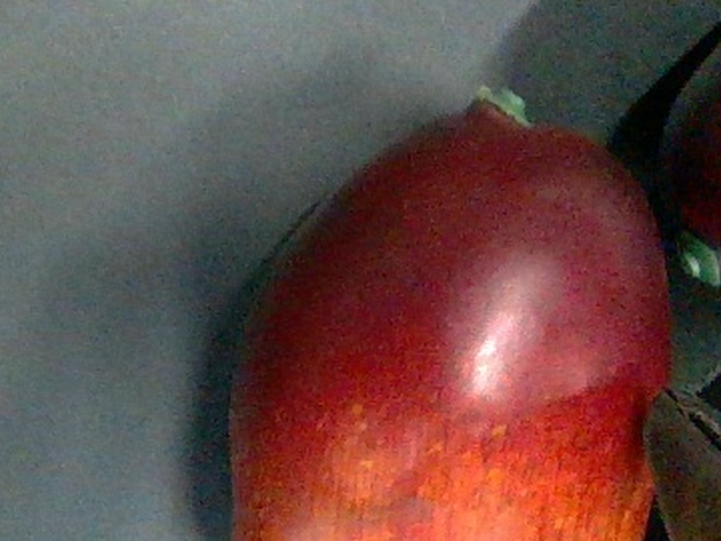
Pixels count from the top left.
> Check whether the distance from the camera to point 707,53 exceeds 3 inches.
yes
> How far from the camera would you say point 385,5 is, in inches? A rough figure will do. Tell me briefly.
The distance between the lens and point 385,5 is 5 inches.
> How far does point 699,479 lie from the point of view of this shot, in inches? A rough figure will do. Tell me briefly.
In camera coordinates, point 699,479 has a depth of 4 inches.
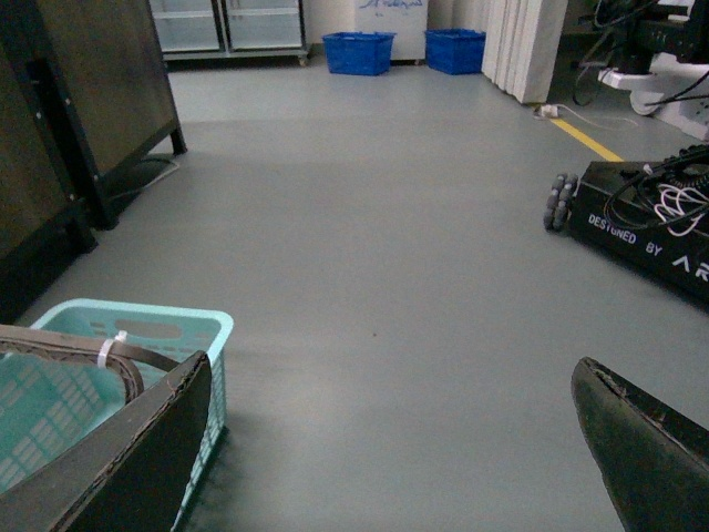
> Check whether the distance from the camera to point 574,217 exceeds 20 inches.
yes
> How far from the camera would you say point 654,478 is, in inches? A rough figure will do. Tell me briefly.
The distance between the lens and point 654,478 is 3 inches.
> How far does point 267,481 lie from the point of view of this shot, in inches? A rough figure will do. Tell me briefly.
In camera coordinates, point 267,481 has a depth of 25 inches.
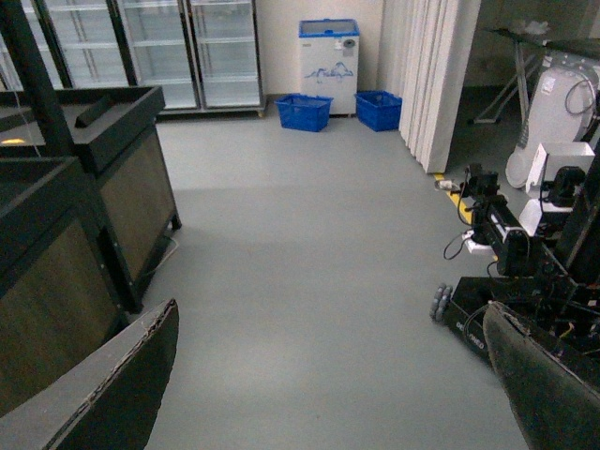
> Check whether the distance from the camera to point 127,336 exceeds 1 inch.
yes
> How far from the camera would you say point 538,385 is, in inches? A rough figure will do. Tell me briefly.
The distance between the lens and point 538,385 is 3 inches.
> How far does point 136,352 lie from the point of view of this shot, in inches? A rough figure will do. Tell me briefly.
In camera coordinates, point 136,352 has a depth of 3 inches.
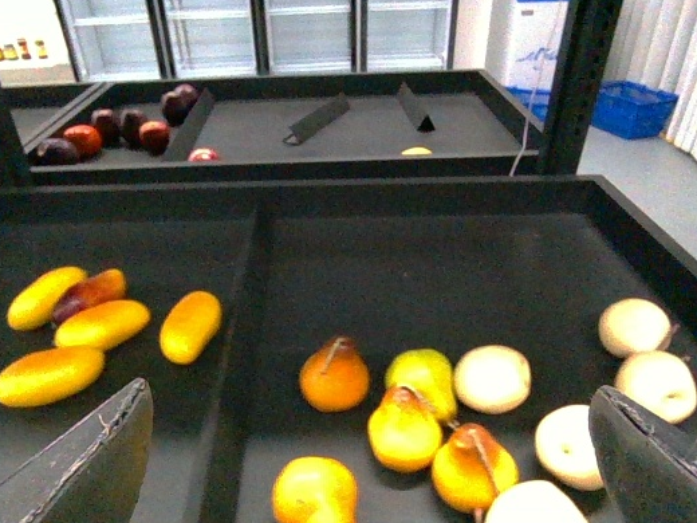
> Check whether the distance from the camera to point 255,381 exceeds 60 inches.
no
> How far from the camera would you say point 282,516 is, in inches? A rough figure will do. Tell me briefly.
The distance between the lens and point 282,516 is 18 inches.
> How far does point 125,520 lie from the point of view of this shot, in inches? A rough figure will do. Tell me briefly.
In camera coordinates, point 125,520 has a depth of 3 inches.
